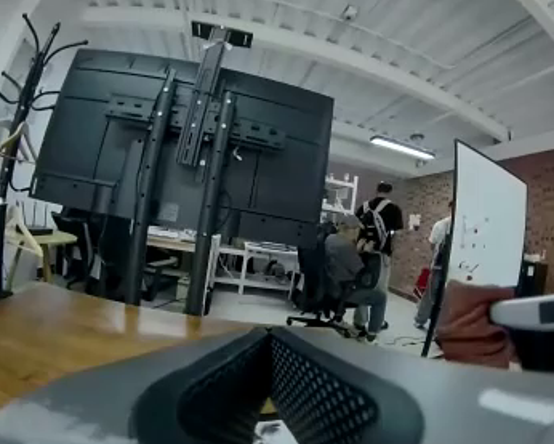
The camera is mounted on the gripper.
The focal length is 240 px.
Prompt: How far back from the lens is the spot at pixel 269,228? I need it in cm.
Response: I'd say 88.0 centimeters.

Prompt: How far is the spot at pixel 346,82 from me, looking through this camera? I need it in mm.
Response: 2478 millimeters, roughly.

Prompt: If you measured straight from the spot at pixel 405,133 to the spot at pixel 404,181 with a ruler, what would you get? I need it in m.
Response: Roughly 1.070 meters in a straight line.

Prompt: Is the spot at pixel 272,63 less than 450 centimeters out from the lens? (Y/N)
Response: Y.

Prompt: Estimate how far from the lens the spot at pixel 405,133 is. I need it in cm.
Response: 335.4 centimeters or so.

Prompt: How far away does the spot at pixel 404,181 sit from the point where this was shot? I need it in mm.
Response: Approximately 4161 millimeters.

